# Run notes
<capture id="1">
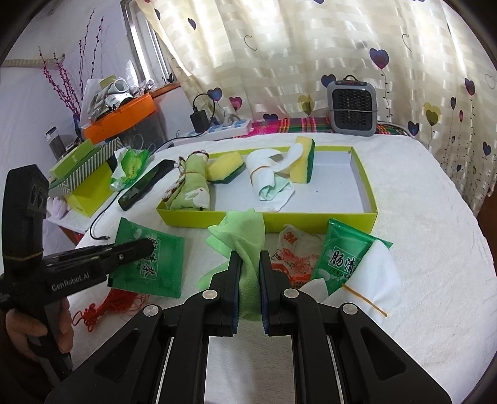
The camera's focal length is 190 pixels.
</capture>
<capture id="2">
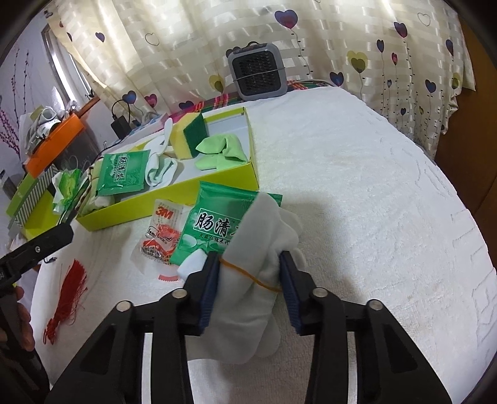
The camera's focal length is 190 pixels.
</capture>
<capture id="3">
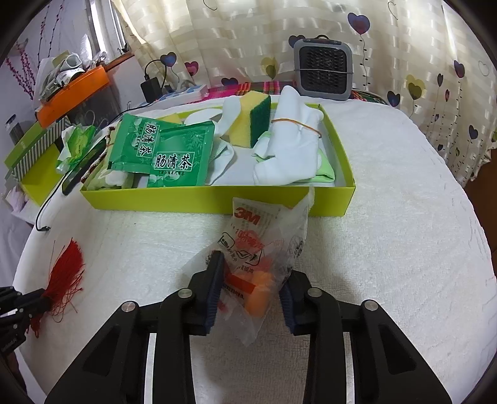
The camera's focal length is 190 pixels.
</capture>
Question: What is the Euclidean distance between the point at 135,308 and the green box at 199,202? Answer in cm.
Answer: 9.4 cm

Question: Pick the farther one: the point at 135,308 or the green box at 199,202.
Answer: the green box at 199,202

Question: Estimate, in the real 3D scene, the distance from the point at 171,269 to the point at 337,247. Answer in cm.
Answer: 12.4 cm

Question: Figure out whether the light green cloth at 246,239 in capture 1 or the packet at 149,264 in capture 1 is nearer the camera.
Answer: the light green cloth

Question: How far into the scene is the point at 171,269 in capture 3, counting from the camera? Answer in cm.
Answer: 13.1 cm

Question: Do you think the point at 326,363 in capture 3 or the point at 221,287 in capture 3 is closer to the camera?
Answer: the point at 326,363 in capture 3

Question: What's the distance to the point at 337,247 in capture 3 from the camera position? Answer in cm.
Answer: 12.5 cm

